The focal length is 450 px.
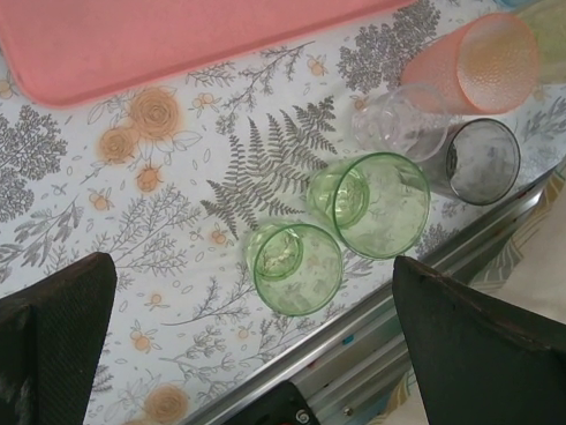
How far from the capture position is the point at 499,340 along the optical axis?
86 millimetres

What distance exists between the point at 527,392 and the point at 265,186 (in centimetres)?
34.8

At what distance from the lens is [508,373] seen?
8.4 cm

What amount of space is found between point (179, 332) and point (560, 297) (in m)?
0.326

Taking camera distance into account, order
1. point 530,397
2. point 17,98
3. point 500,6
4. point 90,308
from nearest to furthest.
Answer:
point 530,397, point 90,308, point 17,98, point 500,6

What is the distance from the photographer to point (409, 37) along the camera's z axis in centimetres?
44.2

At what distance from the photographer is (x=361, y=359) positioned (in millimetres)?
475

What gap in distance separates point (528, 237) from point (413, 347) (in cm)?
33.9

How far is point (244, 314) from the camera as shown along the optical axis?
0.427 meters

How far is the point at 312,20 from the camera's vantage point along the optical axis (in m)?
0.409

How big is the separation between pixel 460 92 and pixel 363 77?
0.105m

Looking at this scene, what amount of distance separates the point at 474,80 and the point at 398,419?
273mm

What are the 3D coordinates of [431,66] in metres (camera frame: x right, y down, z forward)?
(0.122, -0.121, 0.380)

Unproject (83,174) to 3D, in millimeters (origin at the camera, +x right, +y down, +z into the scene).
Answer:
(-169, -32, 370)

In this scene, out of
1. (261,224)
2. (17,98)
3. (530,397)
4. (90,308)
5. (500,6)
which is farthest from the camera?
(500,6)

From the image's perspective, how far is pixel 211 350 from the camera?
422 millimetres

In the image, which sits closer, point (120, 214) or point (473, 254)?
point (120, 214)

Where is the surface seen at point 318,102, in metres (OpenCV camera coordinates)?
(0.033, -0.103, 0.423)

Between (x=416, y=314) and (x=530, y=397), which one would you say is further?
(x=416, y=314)

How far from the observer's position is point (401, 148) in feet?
1.350

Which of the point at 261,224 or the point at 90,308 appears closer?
the point at 90,308

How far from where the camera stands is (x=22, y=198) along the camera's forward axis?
358mm

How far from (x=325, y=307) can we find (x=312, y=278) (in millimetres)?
70
